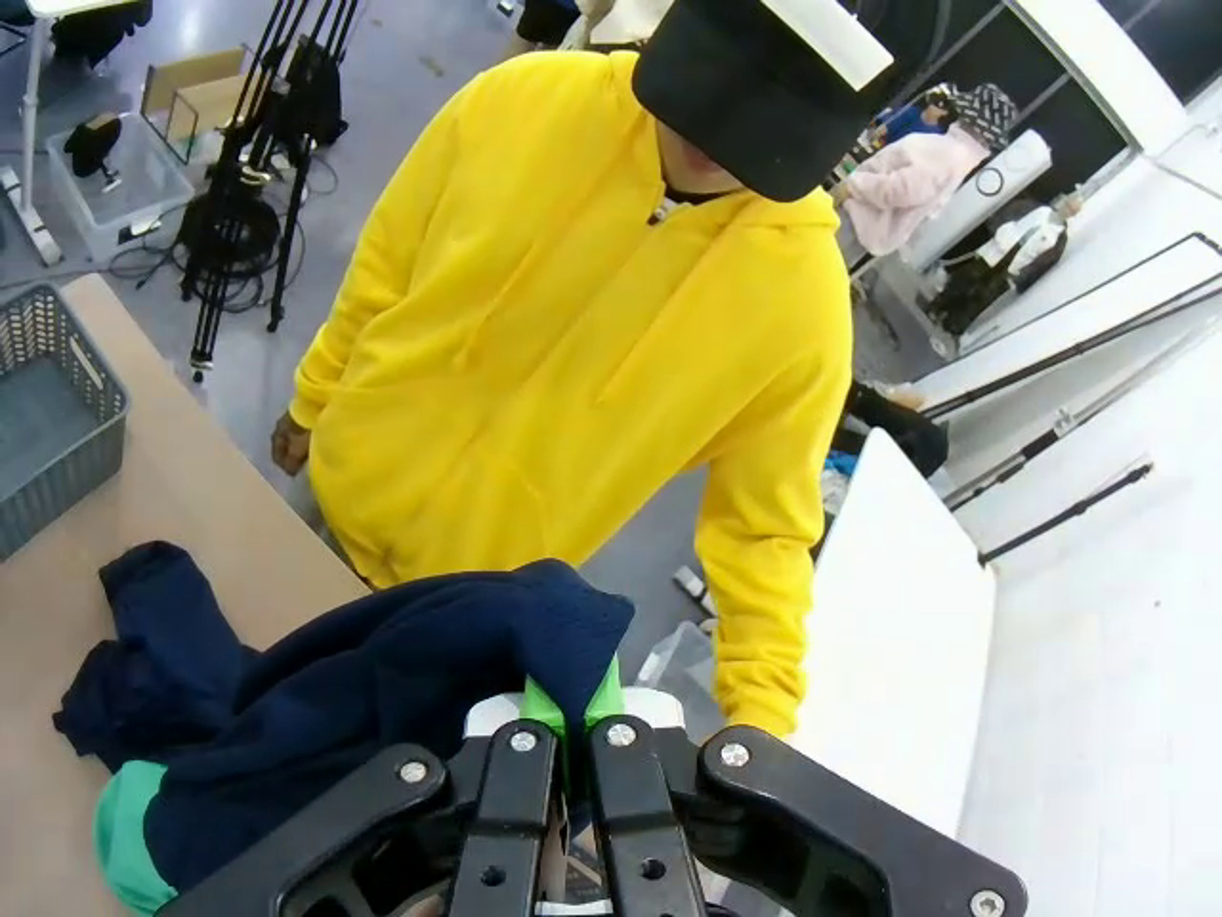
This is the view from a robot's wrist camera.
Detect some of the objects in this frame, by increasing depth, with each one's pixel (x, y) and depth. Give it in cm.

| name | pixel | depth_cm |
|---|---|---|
| gray plastic basket | [62, 409] | 63.7 |
| yellow hoodie | [510, 362] | 69.4 |
| white table | [900, 623] | 136.9 |
| cardboard box | [186, 100] | 166.5 |
| clear plastic bin | [151, 186] | 182.6 |
| clear plastic bin | [682, 665] | 205.2 |
| pink jacket | [909, 180] | 222.9 |

